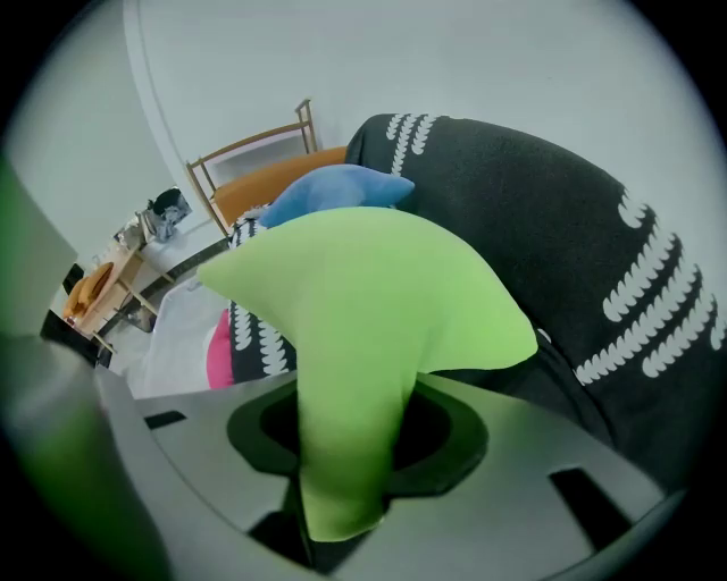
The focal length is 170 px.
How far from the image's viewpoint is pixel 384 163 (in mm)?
488

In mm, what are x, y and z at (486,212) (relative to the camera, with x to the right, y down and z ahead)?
(246, -142, 280)

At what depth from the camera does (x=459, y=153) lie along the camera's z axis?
0.288m

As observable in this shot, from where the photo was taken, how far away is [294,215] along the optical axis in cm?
34.8

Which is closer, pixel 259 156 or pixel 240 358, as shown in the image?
pixel 240 358

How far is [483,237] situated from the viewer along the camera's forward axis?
301mm

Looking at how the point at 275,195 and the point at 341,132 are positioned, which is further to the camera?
the point at 341,132

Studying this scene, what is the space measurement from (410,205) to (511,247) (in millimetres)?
283

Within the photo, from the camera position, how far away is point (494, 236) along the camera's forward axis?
0.279m

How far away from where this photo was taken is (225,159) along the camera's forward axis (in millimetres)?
787

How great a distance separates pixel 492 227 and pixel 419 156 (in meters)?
0.265

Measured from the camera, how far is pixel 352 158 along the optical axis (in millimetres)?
575

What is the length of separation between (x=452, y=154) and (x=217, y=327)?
2.758ft

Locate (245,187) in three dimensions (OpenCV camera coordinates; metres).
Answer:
(-0.419, -0.349, 0.496)

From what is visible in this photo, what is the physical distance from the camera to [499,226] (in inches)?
10.47

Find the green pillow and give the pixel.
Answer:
(365, 295)

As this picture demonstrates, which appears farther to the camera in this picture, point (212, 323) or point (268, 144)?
point (268, 144)

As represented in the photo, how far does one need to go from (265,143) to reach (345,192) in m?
1.128
